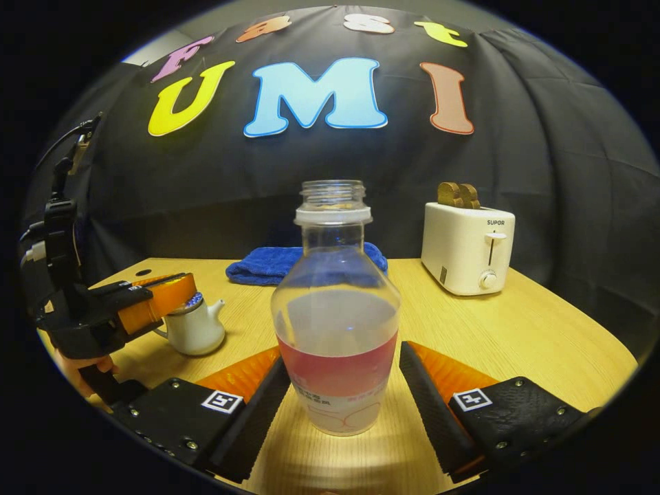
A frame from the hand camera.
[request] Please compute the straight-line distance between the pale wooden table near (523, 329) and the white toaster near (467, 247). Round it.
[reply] 0.17 m
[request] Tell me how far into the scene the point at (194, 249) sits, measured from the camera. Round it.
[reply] 0.57 m
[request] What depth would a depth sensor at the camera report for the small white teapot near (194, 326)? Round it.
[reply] 0.19 m
